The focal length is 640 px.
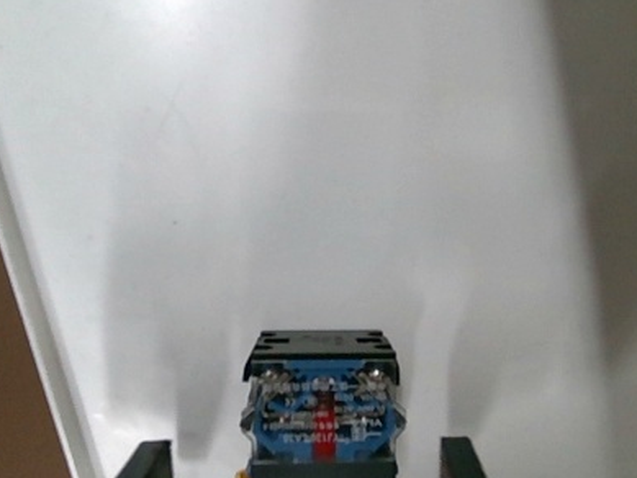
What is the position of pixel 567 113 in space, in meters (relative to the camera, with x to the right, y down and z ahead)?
(0.065, -0.033, 0.162)

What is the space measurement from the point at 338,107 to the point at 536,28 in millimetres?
55

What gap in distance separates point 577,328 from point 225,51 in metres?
0.118

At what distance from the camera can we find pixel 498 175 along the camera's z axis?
164 mm

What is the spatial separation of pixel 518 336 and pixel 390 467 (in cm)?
5.8

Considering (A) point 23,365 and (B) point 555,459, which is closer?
(B) point 555,459

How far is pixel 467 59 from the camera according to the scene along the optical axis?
0.160 m

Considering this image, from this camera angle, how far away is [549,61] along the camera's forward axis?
0.525ft

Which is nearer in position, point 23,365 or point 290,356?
point 290,356

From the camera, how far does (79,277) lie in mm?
167

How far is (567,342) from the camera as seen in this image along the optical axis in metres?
0.170

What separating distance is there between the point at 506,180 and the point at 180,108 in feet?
0.282

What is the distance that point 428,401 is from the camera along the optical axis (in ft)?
0.567

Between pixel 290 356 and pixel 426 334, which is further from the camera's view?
pixel 426 334

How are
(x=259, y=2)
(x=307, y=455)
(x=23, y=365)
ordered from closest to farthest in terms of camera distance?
1. (x=307, y=455)
2. (x=259, y=2)
3. (x=23, y=365)

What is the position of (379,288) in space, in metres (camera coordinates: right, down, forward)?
(0.016, 0.013, 0.168)

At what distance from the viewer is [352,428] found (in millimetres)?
137

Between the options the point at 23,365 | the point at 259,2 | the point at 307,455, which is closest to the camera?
the point at 307,455

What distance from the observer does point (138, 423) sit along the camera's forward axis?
17.4 cm

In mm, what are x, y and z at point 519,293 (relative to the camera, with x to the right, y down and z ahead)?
(54, 15, 168)

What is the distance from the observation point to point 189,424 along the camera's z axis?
0.570 feet

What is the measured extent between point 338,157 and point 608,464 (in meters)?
0.115

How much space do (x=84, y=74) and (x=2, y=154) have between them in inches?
1.15
